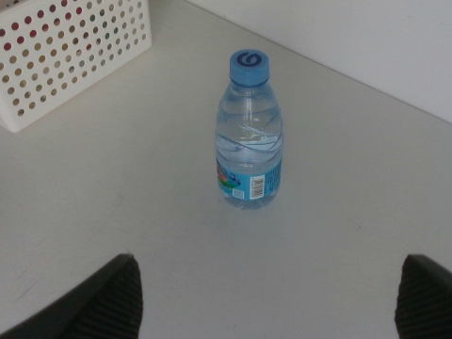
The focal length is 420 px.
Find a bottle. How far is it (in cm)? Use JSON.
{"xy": [248, 119], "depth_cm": 35.5}
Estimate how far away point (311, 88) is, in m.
0.58
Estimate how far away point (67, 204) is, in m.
0.44
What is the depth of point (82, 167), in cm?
47.6
